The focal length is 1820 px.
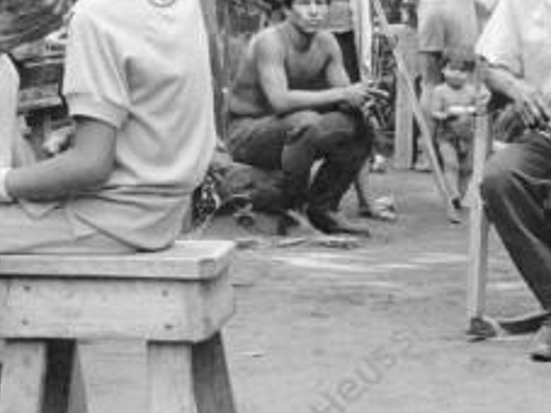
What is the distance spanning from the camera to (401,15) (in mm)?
18137

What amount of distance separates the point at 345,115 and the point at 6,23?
20.7 ft

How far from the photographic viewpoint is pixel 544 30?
718cm

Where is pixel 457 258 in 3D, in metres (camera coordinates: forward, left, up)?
(9.57, -0.96, -0.27)

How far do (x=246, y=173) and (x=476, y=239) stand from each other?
349cm

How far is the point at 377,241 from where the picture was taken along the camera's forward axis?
10207mm

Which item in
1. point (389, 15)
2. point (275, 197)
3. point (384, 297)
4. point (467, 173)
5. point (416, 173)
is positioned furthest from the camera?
point (389, 15)

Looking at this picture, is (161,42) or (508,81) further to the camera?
(508,81)

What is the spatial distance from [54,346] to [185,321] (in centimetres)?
41

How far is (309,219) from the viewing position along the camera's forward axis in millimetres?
10373

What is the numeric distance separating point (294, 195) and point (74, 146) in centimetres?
624

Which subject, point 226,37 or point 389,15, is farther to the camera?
point 389,15

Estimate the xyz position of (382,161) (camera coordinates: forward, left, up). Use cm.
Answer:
(1530, -90, 38)

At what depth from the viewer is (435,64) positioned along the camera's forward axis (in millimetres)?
12960

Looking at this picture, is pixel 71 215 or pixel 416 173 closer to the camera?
pixel 71 215

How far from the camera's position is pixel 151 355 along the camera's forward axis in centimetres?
389

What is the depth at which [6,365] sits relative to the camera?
393 cm

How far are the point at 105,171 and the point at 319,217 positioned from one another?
250 inches

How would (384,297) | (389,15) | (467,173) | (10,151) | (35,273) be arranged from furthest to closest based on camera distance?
(389,15) → (467,173) → (384,297) → (10,151) → (35,273)

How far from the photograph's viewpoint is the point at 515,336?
7.23 meters

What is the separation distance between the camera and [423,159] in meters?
15.4

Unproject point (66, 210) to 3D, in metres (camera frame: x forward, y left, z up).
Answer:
(4.00, 0.46, -0.01)

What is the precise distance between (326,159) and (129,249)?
6165 millimetres
